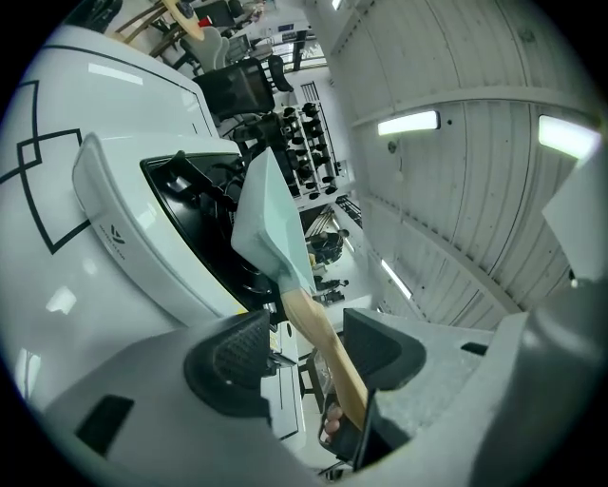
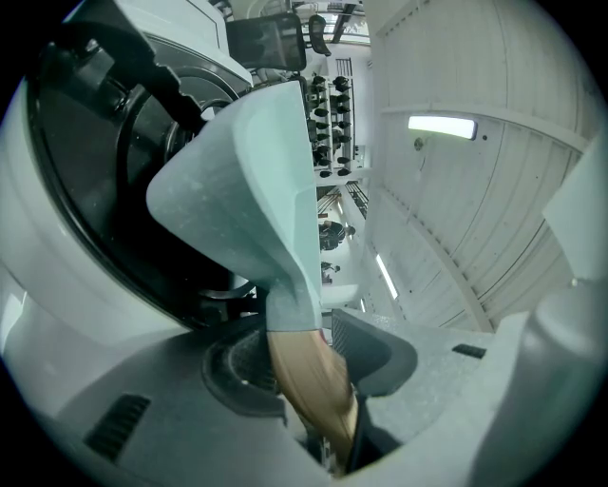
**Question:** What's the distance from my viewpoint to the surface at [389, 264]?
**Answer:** 3.48 metres

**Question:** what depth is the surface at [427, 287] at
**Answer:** 2.02 metres

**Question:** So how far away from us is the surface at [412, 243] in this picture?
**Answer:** 2.45 metres

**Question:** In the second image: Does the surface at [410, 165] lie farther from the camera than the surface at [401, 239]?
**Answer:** no

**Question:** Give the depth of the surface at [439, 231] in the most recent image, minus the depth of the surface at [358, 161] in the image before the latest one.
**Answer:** -1.54 metres

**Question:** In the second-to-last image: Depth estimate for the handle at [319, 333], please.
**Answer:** 0.10 metres

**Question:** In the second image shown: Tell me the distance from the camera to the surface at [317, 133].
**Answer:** 2.28 metres

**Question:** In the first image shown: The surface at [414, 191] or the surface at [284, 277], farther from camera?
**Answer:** the surface at [414, 191]

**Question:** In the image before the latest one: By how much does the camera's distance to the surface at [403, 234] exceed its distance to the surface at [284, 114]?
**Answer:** 0.64 metres

